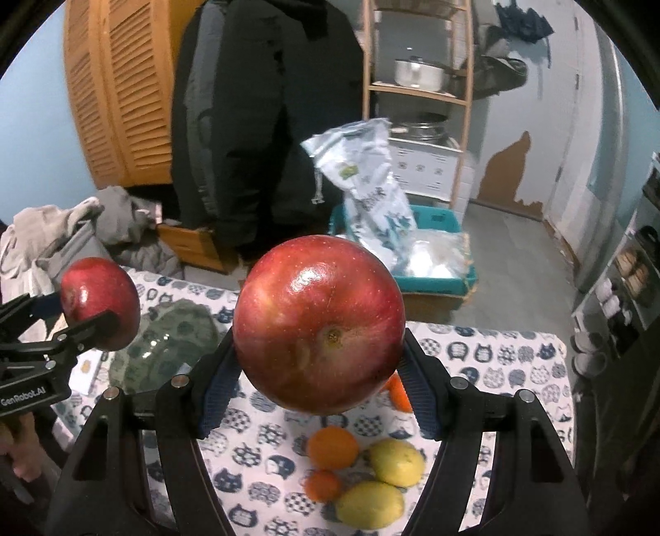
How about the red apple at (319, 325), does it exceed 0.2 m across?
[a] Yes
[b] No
[b] No
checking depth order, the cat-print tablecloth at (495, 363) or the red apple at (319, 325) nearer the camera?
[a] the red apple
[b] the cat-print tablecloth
[a] the red apple
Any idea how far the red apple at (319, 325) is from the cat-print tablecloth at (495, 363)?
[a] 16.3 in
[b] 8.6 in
[a] 16.3 in
